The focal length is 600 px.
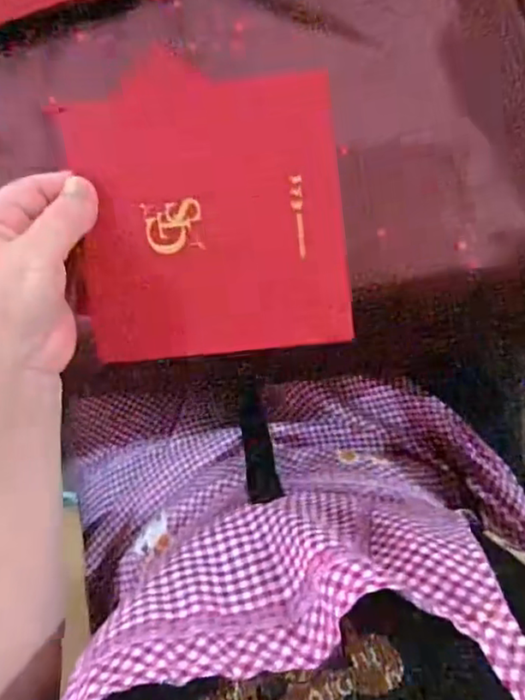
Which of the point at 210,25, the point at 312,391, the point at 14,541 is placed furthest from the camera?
the point at 312,391

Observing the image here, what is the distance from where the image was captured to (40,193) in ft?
1.00

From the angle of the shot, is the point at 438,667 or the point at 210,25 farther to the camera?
the point at 210,25

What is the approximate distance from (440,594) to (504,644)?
0.04 m

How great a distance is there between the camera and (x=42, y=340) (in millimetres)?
285

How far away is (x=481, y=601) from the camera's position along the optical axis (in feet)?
0.81

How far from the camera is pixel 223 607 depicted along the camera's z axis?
0.921ft

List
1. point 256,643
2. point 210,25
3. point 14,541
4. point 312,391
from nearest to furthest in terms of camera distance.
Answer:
point 256,643, point 14,541, point 210,25, point 312,391

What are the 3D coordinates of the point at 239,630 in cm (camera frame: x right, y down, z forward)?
(-1.0, 12.1, 26.7)

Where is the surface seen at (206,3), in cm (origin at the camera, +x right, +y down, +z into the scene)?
(-3.8, -23.4, 38.5)

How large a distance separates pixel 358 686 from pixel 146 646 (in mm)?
86

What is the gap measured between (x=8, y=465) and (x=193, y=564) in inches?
4.04

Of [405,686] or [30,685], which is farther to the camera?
[30,685]

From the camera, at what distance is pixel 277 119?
0.45 metres

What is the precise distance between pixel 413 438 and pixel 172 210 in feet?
1.02

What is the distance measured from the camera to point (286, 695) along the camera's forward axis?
0.784 feet

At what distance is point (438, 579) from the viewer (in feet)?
0.86

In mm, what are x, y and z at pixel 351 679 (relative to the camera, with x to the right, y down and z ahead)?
(34, 126, 239)

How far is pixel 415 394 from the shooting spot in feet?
1.78

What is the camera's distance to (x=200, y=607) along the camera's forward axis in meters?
0.28

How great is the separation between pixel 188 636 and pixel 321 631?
56mm

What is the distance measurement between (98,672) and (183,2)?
1.263 ft
